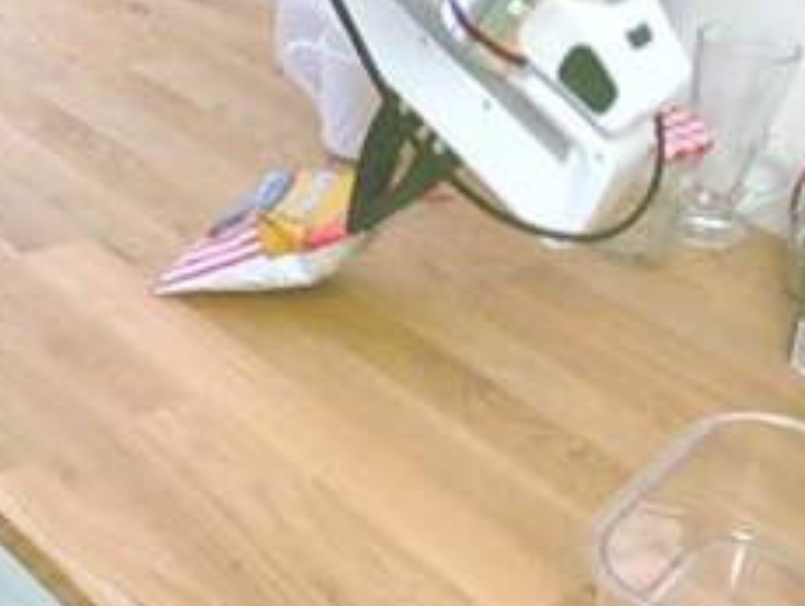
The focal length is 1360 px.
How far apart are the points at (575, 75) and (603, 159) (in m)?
0.042
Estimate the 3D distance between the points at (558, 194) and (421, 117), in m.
0.089
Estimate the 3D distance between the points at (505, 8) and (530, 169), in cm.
8.6
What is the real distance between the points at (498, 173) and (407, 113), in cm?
6.3
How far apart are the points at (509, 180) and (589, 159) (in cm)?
5.3
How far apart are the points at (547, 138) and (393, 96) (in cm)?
9.5
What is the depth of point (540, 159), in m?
0.660
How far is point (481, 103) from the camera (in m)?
0.666
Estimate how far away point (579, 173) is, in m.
0.647
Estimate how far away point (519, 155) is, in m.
0.667
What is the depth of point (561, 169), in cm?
65.6
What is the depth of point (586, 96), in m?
0.613
